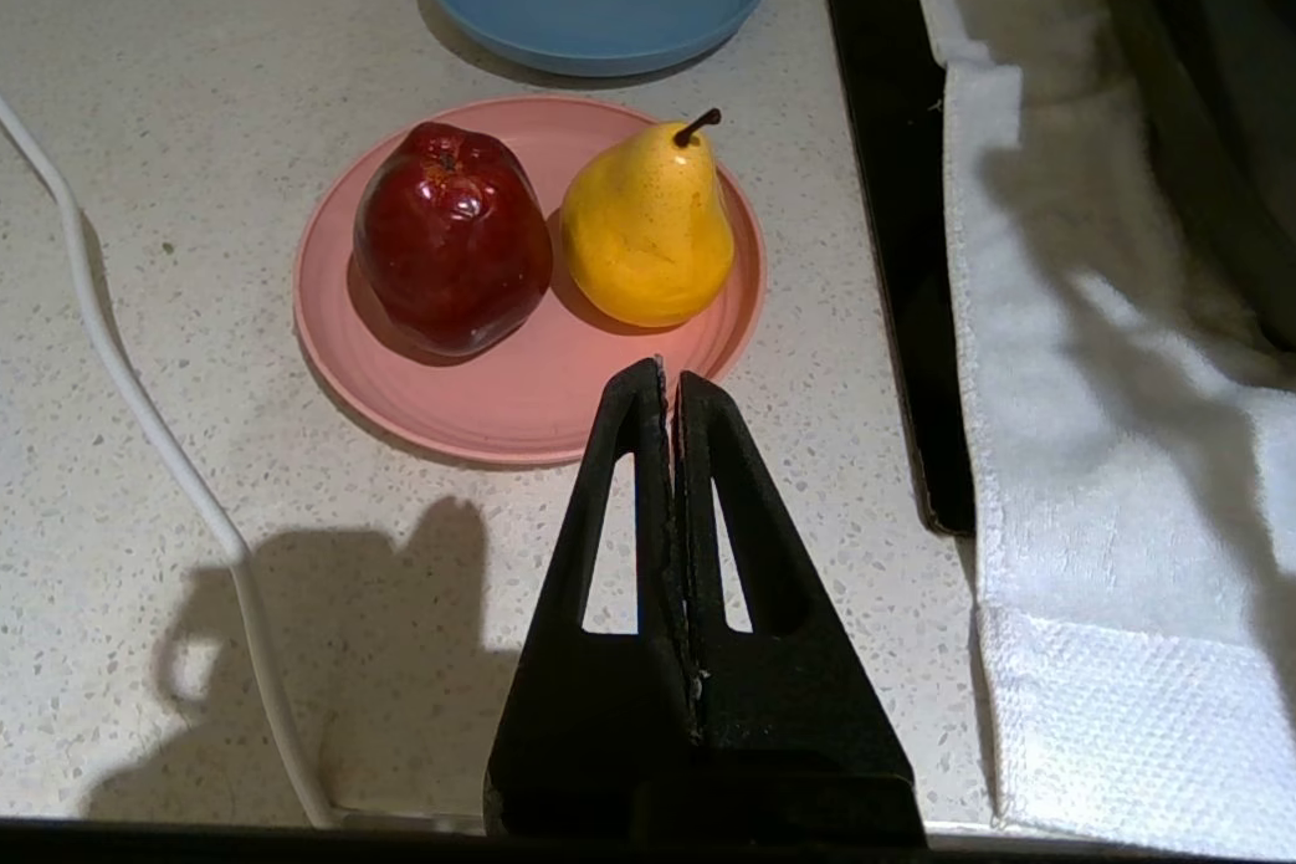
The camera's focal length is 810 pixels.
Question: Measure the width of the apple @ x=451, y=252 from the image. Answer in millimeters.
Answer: 73 mm

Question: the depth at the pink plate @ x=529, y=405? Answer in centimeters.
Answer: 31.7 cm

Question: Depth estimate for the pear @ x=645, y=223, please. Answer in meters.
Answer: 0.286 m

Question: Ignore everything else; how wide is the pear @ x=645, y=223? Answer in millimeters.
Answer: 62 mm

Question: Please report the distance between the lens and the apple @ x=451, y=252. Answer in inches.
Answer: 10.7 in

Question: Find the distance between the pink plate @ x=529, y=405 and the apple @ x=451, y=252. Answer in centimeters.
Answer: 7.2 cm

